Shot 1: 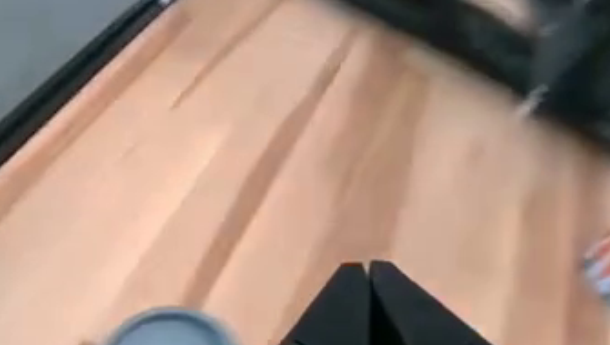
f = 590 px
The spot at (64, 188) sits 35 centimeters from the camera.
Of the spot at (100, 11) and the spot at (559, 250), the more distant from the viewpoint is the spot at (100, 11).
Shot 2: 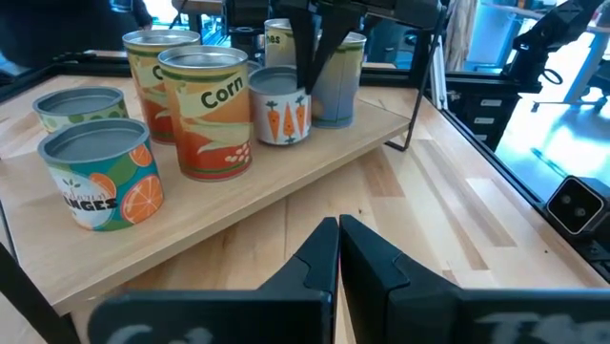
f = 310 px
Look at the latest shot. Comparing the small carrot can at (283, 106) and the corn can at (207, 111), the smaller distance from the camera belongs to the corn can.
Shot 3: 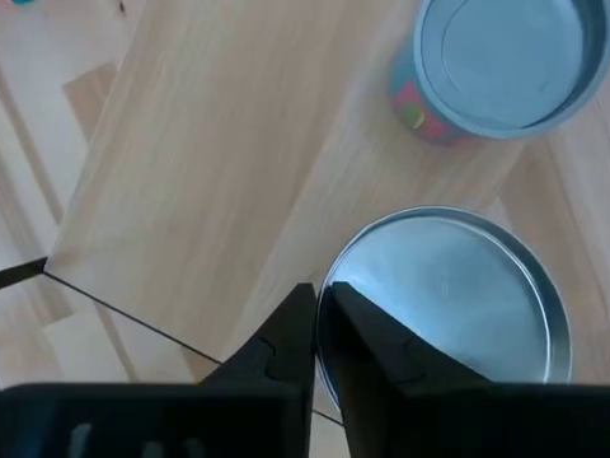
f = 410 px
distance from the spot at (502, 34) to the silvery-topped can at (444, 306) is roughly 9 centimeters
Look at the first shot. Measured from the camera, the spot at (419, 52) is 55 centimeters away.
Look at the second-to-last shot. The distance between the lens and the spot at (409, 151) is 43 centimeters.
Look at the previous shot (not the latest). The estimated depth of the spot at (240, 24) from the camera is 56 centimeters.
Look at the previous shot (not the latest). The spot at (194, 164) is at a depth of 26 centimeters.
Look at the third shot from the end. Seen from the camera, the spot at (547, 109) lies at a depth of 54 centimeters.
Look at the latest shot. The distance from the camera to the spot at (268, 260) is 21 centimeters.
